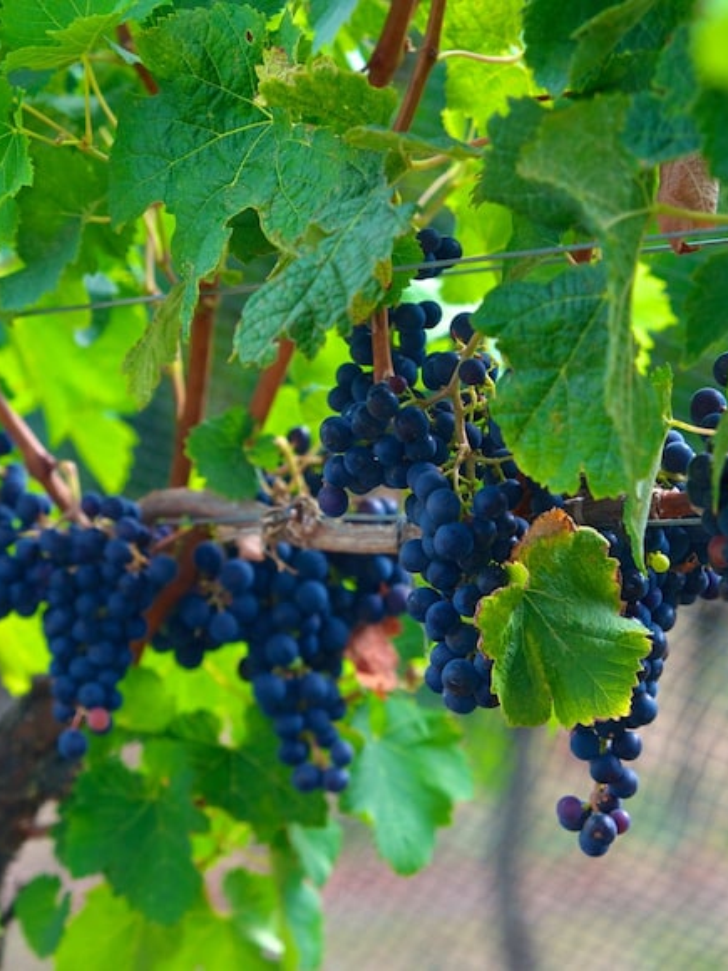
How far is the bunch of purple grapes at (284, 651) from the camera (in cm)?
264.1
